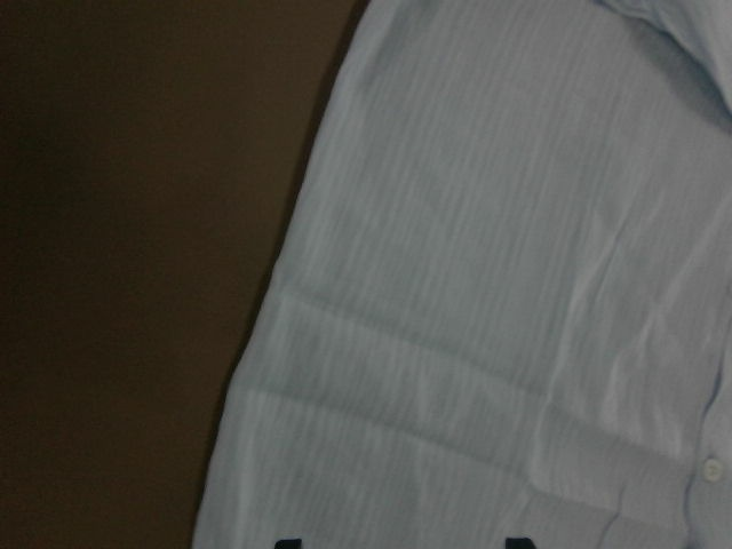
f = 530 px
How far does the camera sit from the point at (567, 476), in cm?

28.9 centimeters

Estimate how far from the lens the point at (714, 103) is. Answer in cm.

33.6 centimeters

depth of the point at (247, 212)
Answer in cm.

23.8 centimeters

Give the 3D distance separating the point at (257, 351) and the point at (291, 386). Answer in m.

0.022 meters

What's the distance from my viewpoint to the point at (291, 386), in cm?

24.1 centimeters

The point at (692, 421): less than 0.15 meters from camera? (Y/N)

N

